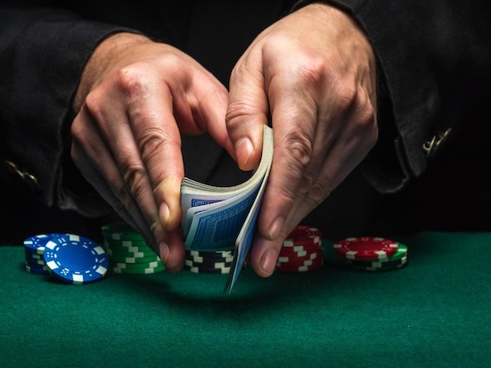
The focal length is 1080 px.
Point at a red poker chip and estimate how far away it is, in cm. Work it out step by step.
Location: (365, 248)
Edge pixels: (333, 248), (397, 248)
Apparent size = 397 − 333 = 64 px
Physical size ≈ 3.9 cm
Depth = focal length × physical size / apparent size = 1080 × 3.9 / 64 = 65.8 cm
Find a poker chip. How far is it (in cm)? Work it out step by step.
Location: (374, 251)
Edge pixels: (339, 255), (406, 255)
Apparent size = 406 − 339 = 67 px
Physical size ≈ 4.0 cm
Depth = focal length × physical size / apparent size = 1080 × 4.0 / 67 = 64.5 cm
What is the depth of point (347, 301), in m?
0.57
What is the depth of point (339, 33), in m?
0.64
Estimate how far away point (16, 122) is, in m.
0.72
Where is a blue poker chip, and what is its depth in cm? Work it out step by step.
Location: (75, 258)
Edge pixels: (44, 249), (107, 268)
Apparent size = √((107 − 44)² + (268 − 249)²) = 66 px
Physical size ≈ 3.8 cm
Depth = focal length × physical size / apparent size = 1080 × 3.8 / 66 = 62.2 cm
